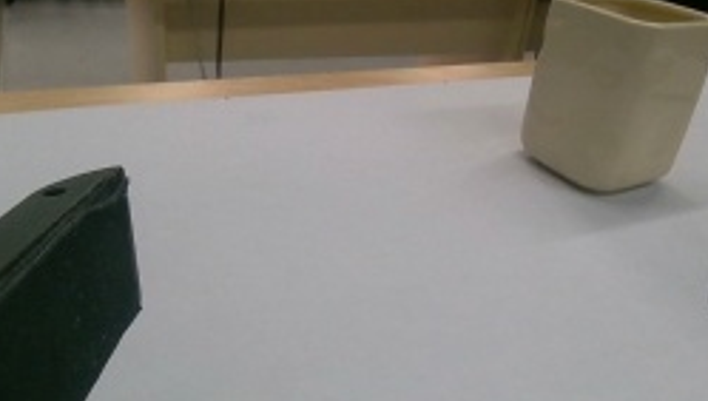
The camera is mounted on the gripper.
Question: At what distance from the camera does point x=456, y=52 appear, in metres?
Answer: Point x=456, y=52 sits about 2.017 m away.

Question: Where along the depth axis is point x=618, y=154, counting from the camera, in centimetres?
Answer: It's 36.5 cm away.

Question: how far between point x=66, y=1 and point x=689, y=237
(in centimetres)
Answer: approx 378.8 cm

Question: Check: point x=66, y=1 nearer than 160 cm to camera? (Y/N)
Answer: N

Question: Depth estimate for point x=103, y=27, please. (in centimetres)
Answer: It's roughly 308.6 cm from the lens.

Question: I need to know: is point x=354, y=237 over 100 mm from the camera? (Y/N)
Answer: Y

